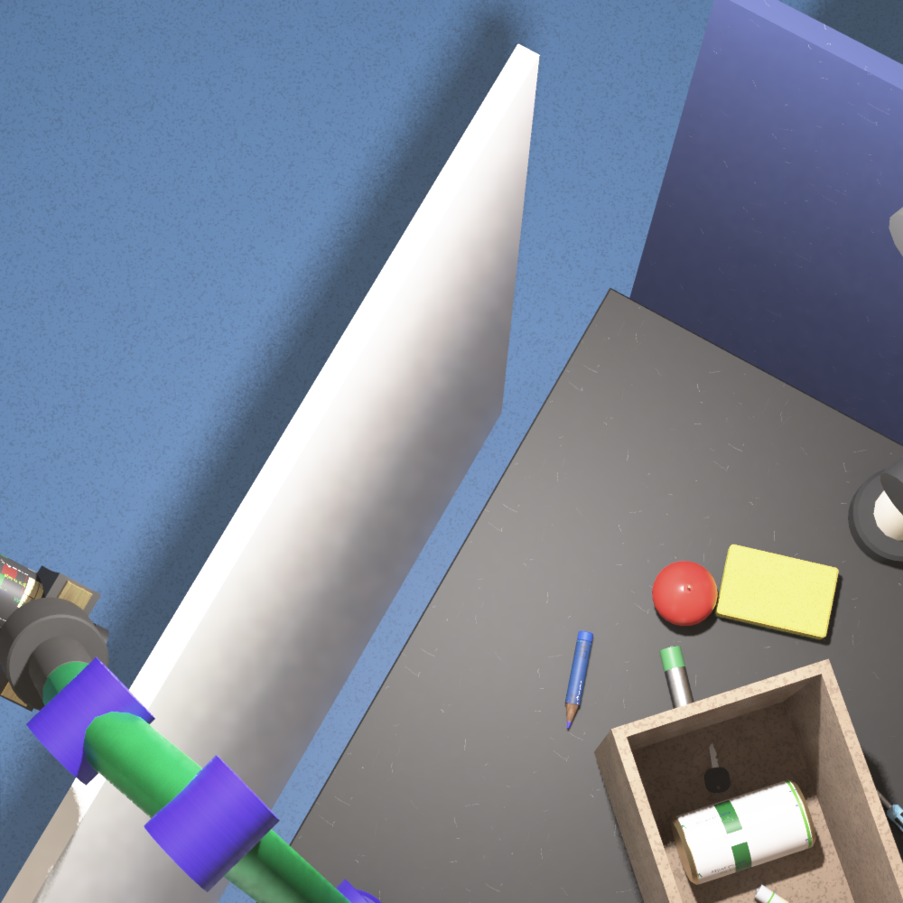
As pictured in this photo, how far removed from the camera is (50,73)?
3.042 m

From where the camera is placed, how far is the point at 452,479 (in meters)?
2.790

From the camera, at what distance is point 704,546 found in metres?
2.106

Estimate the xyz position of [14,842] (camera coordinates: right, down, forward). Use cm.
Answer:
(-57.2, 51.3, 279.7)

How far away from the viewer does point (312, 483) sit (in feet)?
5.923

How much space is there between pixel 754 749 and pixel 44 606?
0.740 m

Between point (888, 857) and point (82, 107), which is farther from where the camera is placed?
point (82, 107)

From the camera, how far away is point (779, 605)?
2067 millimetres

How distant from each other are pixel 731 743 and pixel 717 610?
12.8cm

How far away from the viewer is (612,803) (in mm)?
2034

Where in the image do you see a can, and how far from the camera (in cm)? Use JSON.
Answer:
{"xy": [743, 832], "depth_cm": 197.5}

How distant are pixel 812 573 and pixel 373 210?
112.7 cm

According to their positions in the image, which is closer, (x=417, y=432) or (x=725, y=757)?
(x=725, y=757)

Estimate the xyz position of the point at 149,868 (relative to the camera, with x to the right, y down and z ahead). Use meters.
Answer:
(-0.292, 0.403, 2.067)

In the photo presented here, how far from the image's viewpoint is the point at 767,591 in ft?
6.792

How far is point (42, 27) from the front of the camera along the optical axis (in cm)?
305.8

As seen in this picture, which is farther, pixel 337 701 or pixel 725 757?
pixel 337 701

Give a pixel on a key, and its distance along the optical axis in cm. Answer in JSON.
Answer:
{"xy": [716, 775], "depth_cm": 204.9}

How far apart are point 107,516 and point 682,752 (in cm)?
110.5
